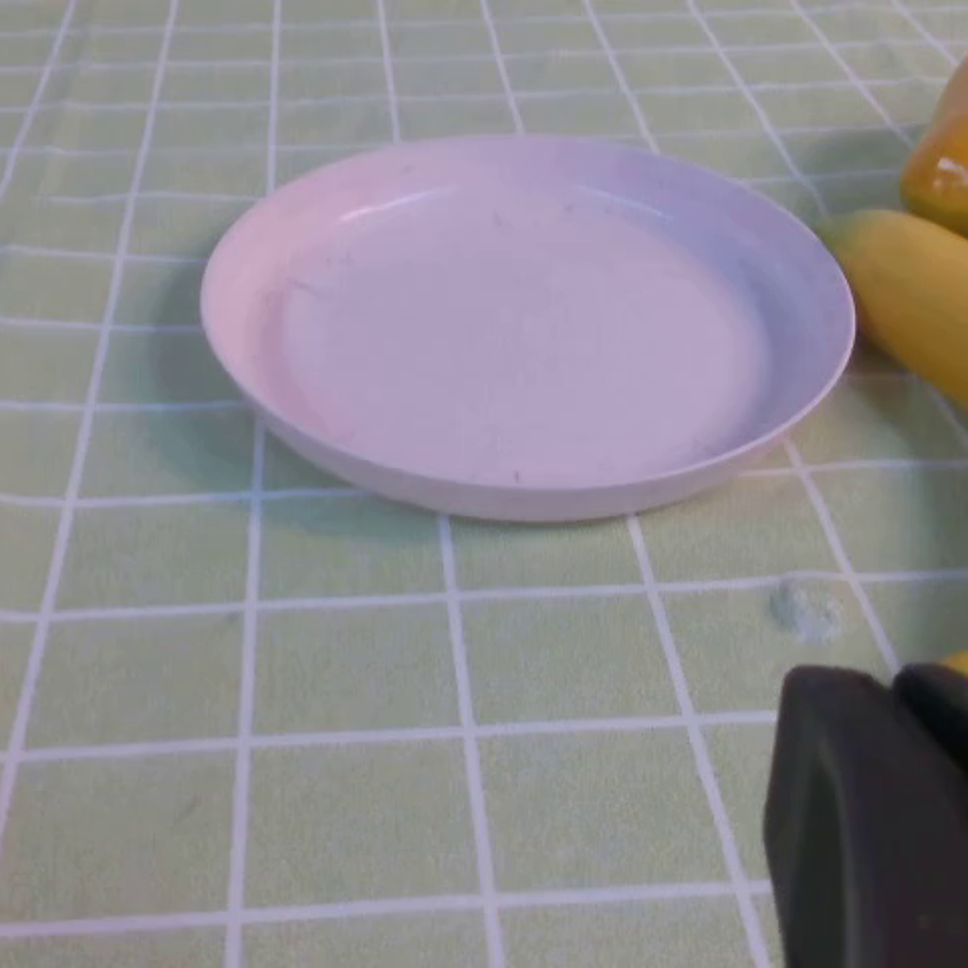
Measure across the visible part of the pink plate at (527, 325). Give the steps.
Real size ~ 18.1 cm
Edge pixels: (204, 328), (854, 328)
Apparent size = 854 - 204 = 650 px
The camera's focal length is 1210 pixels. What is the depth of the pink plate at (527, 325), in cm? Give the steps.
Distance = focal length * real size / apparent size = 1210 * 18.1 / 650 = 33.7 cm
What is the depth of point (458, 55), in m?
0.530
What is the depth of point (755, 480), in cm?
31.9
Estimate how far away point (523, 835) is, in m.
0.241
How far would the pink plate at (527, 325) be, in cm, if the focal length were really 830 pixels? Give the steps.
Distance = focal length * real size / apparent size = 830 * 18.1 / 650 = 23.1 cm
